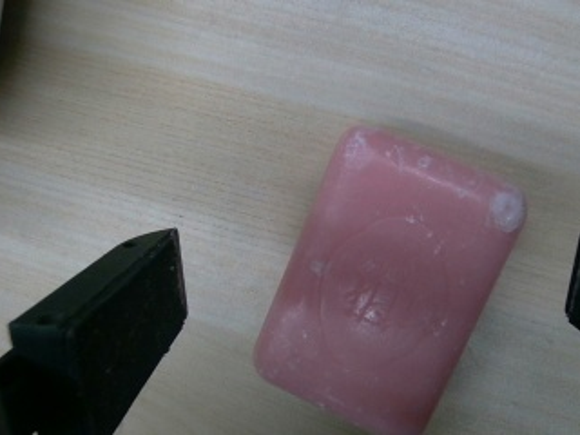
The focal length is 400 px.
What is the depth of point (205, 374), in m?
0.142
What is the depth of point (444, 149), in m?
0.125
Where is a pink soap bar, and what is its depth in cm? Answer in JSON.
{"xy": [412, 227], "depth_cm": 9.9}
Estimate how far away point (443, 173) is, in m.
0.098
